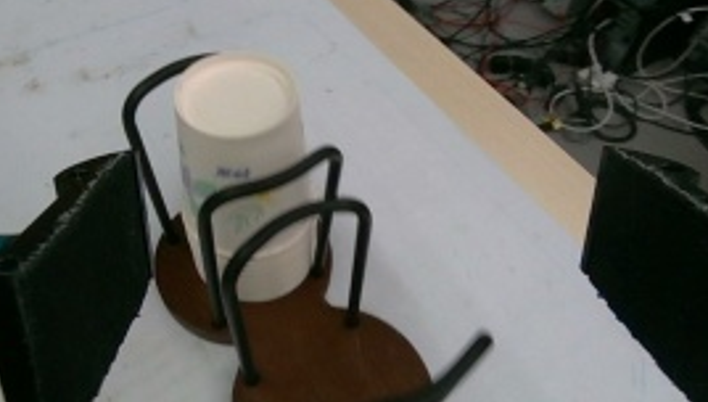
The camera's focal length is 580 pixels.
What distance separates the point at [72, 33] from the camera? Answer in a sentence. Answer: Along the camera's viewing axis, the point at [72, 33] is 47.5 cm out.
Need depth of the point at [513, 152] from the camera. Answer in a sentence. Answer: The distance from the camera to the point at [513, 152] is 45.7 cm.
What's the distance to the point at [553, 48] from the camera position? Answer in a sentence. Answer: The range from the camera to the point at [553, 48] is 155.5 cm.
Where along the depth axis is the point at [394, 305], counting from the camera? Answer in a sentence. Answer: The photo places the point at [394, 305] at a depth of 34.7 cm.
How far does the camera sit from the point at [688, 83]? Answer in a sentence. Answer: The range from the camera to the point at [688, 83] is 152.3 cm.
Depth to the point at [157, 318], please. Answer in a sentence. Answer: Along the camera's viewing axis, the point at [157, 318] is 32.6 cm out.
what is distance of the point at [471, 226] to the camera
Answer in a sentence. Answer: In this image, the depth of the point at [471, 226] is roughly 38.8 cm.
